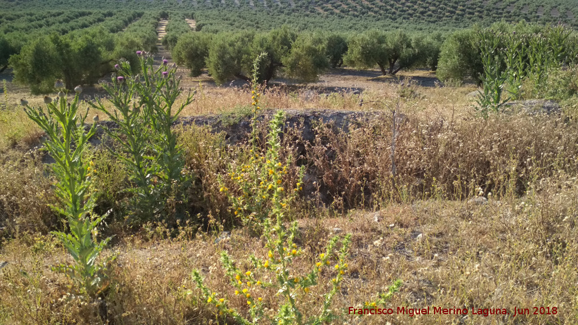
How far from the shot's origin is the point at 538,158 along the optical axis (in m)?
4.50

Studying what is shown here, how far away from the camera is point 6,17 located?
4228 cm

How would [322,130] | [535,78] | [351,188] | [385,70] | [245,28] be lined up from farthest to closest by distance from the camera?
1. [245,28]
2. [385,70]
3. [535,78]
4. [322,130]
5. [351,188]

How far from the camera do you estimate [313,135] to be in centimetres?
557

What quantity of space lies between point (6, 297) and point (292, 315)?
204 centimetres

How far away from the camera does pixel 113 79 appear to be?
11.2 ft

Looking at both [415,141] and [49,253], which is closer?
[49,253]

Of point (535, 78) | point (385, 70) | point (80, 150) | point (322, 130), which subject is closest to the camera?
point (80, 150)

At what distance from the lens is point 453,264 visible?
271 cm

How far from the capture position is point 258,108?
458cm

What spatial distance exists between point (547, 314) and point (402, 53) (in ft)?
81.1

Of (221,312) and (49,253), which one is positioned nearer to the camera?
(221,312)

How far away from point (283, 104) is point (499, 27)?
14908mm

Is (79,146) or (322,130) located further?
(322,130)

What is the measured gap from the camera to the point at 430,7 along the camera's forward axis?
59312 millimetres

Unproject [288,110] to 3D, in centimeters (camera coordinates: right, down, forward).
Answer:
(0, -85, 590)

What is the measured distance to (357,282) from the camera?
2.64 m

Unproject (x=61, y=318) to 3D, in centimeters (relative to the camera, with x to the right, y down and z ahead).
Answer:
(-147, 101, 234)

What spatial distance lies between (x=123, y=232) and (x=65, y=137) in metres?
1.53

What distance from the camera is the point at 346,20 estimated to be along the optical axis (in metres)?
56.1

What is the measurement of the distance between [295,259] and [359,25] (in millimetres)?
51372

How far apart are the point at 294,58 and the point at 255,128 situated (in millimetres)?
15924

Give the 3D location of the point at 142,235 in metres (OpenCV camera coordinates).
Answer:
(-1.46, 0.72, 3.62)
